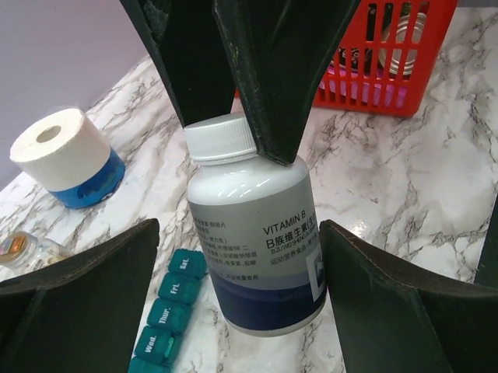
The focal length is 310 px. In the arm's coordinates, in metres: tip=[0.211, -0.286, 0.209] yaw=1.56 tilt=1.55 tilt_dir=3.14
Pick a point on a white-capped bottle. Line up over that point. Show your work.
White-capped bottle: at (251, 202)
Spot straight below the gripper: (238, 228)
Offset right in the picture ≈ 0.019 m
Offset up in the picture ≈ -0.018 m (measured parallel to the ground, though from here the point appears above the landing spot)
Picture right, in the arm's axes = (cos(yaw), sin(yaw)) = (cos(1.56), sin(1.56)) = (0.011, 1.000)
Picture up, in the arm's axes = (-sin(yaw), cos(yaw)) = (-1.000, 0.011)
Move = offset right × picture right + offset up × picture up = 0.019 × (0.011, 1.000) + (-0.018) × (-1.000, 0.011) = (0.018, 0.019) m
Target = tip + move = (0.211, -0.286) + (0.018, 0.019) = (0.229, -0.267) m
Length of the move = √(0.018² + 0.019²) = 0.026 m
Lined up already (within 0.02 m)? 0.026 ≥ 0.02, so no
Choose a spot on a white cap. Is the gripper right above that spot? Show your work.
White cap: at (223, 136)
Spot straight below the gripper: (238, 228)
Offset right in the picture ≈ 0.014 m (measured parallel to the ground, though from here the point appears left of the landing spot)
Offset up in the picture ≈ -0.001 m
Picture right, in the arm's axes = (cos(yaw), sin(yaw)) = (cos(1.56), sin(1.56)) = (0.011, 1.000)
Picture up, in the arm's axes = (-sin(yaw), cos(yaw)) = (-1.000, 0.011)
Move = offset right × picture right + offset up × picture up = 0.014 × (0.011, 1.000) + (-0.001) × (-1.000, 0.011) = (0.001, 0.014) m
Target = tip + move = (0.211, -0.286) + (0.001, 0.014) = (0.212, -0.272) m
Length of the move = √(0.001² + 0.014²) = 0.014 m
Lined up (within 0.02 m)? 0.014 < 0.02, so yes
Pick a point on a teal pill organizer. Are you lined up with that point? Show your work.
Teal pill organizer: at (168, 315)
Spot straight below the gripper: (238, 228)
Offset right in the picture ≈ -0.127 m
Offset up in the picture ≈ 0.014 m (measured parallel to the ground, though from here the point appears below the landing spot)
Picture right, in the arm's axes = (cos(yaw), sin(yaw)) = (cos(1.56), sin(1.56)) = (0.011, 1.000)
Picture up, in the arm's axes = (-sin(yaw), cos(yaw)) = (-1.000, 0.011)
Move = offset right × picture right + offset up × picture up = -0.127 × (0.011, 1.000) + 0.014 × (-1.000, 0.011) = (-0.015, -0.127) m
Target = tip + move = (0.211, -0.286) + (-0.015, -0.127) = (0.196, -0.413) m
Length of the move = √((-0.015)² + (-0.127)²) = 0.128 m
Lined up (within 0.02 m)? 0.128 ≥ 0.02, so no
